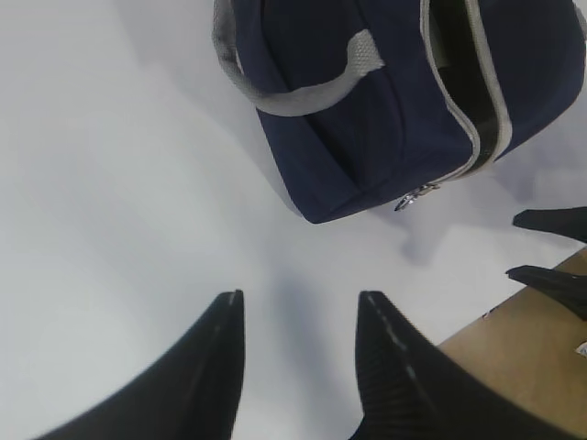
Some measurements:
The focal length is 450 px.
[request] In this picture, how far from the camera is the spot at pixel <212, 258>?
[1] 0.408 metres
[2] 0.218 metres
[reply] 1
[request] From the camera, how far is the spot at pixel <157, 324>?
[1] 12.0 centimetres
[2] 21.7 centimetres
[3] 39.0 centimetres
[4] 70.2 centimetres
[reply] 3
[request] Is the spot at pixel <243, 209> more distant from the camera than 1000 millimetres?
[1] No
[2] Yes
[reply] 1
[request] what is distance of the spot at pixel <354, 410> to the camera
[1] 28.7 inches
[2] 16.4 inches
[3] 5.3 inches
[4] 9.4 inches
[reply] 2
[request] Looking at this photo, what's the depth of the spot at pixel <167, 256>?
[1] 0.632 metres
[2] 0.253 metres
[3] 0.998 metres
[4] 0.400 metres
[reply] 4
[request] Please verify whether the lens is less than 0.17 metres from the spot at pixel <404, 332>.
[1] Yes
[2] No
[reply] 1
